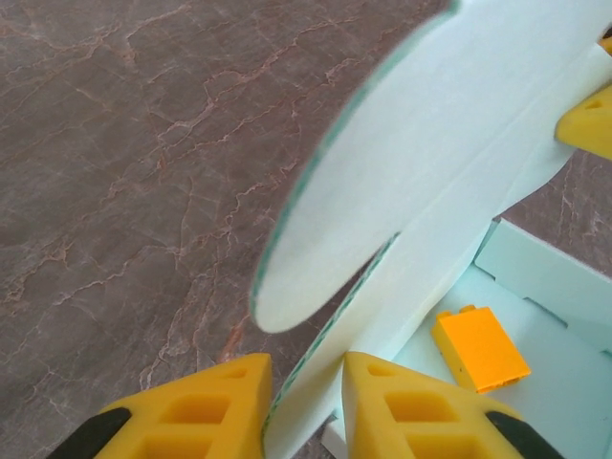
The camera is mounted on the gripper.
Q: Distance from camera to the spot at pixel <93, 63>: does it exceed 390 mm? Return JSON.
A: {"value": false}
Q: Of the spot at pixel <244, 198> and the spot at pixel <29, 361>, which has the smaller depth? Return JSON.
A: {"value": "spot at pixel <29, 361>"}
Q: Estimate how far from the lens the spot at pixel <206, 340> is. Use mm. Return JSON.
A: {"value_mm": 179}
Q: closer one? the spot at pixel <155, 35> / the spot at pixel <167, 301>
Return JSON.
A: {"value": "spot at pixel <167, 301>"}
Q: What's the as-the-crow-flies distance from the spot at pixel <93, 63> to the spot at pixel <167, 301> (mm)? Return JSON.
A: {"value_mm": 154}
